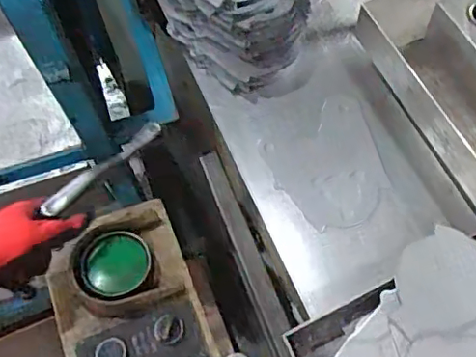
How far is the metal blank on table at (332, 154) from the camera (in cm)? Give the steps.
Edges: (326, 98), (325, 230)
True size: about 14.5 cm
Size in the image = sqrt((326 - 325)^2 + (230 - 98)^2) = 132 px
Focal length: about 550 px
Depth = focal length * true size / size in the image = 550 * 14.5 / 132 = 60.4 cm
